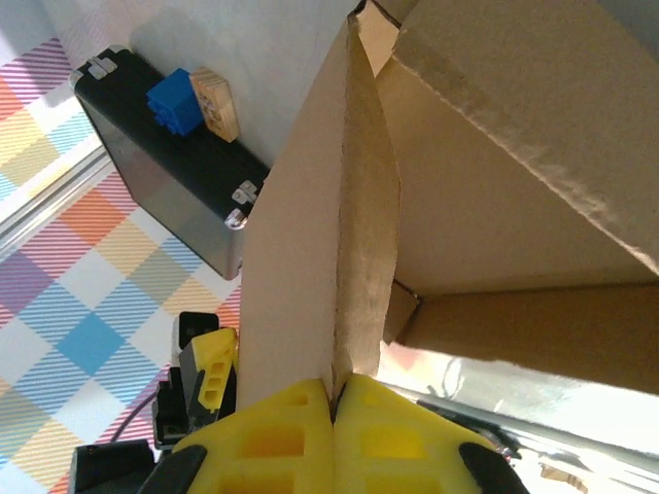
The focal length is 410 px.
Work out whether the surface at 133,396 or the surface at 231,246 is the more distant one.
the surface at 133,396
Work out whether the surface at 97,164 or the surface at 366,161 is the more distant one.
the surface at 97,164
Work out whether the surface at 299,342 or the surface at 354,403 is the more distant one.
the surface at 299,342
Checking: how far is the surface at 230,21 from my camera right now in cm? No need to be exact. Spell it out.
twenty-five centimetres
